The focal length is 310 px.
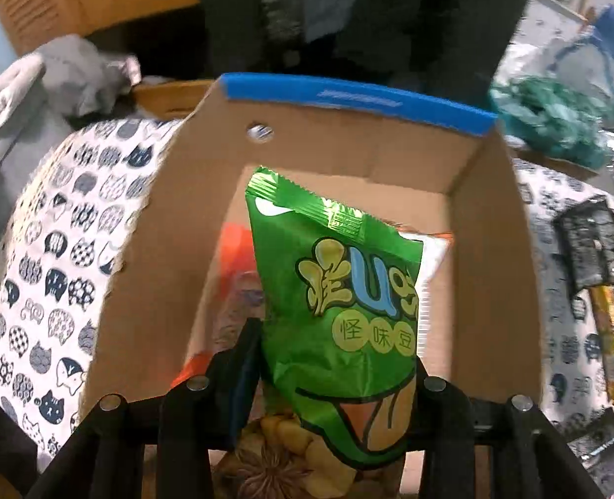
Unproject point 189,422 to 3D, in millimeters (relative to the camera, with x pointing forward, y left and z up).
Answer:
(61, 29, -42)

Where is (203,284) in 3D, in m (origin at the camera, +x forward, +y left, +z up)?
(0.247, 0.088, -0.030)

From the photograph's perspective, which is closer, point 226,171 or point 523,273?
point 523,273

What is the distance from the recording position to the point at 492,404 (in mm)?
68

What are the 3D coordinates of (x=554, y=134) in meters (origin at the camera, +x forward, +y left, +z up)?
(0.317, -0.369, 0.172)

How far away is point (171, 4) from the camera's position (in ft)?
1.38

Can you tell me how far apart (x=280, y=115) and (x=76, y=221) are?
10.69 inches

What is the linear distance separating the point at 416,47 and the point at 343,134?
37.3cm

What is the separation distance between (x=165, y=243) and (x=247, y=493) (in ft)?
0.52

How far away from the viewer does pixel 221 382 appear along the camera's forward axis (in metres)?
0.08

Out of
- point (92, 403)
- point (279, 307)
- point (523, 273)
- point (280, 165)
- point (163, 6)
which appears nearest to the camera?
point (279, 307)

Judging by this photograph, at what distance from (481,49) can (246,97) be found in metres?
0.33

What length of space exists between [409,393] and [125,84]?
866 mm

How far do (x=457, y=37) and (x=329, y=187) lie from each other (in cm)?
28.4

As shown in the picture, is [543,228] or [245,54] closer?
[543,228]

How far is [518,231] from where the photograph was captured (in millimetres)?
158

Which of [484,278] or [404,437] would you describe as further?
[484,278]

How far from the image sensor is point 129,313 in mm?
147

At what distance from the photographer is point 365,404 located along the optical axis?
2.66 inches

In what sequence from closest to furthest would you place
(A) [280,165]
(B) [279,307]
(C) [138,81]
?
(B) [279,307], (A) [280,165], (C) [138,81]

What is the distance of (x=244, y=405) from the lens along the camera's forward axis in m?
0.08

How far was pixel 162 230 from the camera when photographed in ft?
0.58

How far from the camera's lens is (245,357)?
0.291 feet
